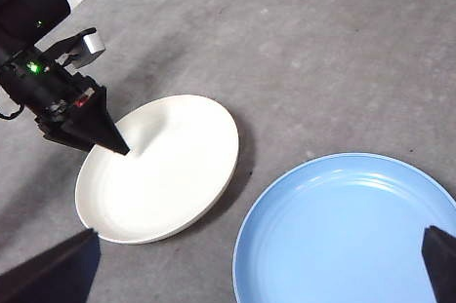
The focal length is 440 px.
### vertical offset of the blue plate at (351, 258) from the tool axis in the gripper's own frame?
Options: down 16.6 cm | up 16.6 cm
down 16.6 cm

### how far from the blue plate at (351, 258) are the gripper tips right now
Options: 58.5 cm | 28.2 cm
28.2 cm

